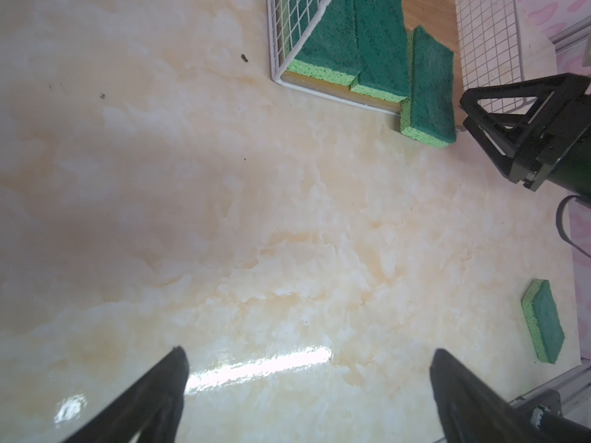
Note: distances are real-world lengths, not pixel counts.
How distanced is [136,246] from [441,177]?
0.35 metres

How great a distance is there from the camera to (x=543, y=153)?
0.631ft

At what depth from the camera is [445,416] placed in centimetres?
8.4

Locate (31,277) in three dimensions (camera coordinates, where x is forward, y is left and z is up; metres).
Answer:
(0.148, 0.148, -0.030)

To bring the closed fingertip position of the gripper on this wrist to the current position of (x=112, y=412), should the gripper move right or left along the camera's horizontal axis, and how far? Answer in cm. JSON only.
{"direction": "left", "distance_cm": 5.3}

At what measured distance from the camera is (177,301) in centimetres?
17.9

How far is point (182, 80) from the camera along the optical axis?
19.1 cm

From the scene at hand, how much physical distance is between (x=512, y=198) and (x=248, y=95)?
0.47m

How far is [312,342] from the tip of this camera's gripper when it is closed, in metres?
0.14

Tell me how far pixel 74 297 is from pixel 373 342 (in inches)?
9.73

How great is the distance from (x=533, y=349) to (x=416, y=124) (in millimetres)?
444

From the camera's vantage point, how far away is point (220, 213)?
0.20 m

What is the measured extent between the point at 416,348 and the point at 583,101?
0.856ft

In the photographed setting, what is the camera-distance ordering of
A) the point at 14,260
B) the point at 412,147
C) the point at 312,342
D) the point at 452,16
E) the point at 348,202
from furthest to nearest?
the point at 452,16 > the point at 412,147 > the point at 348,202 > the point at 312,342 > the point at 14,260

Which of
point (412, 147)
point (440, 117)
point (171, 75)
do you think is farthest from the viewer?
point (412, 147)

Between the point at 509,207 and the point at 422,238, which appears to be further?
the point at 509,207

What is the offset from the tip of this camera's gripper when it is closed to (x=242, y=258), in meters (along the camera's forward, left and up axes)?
(0.106, 0.047, 0.022)

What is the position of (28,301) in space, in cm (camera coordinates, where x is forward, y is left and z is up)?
(14.7, 14.8, -4.2)

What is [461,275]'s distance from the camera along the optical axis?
33.2 cm

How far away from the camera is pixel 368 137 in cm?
27.3

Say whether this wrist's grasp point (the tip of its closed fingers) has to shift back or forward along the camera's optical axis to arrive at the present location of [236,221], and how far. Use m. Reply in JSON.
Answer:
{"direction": "forward", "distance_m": 0.106}

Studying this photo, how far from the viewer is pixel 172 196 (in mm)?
183

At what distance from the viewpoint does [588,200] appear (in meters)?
0.20

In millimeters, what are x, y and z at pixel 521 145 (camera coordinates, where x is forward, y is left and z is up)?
(207, -199, 63)

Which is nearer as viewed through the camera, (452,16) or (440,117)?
(440,117)

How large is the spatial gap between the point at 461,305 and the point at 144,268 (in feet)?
1.22
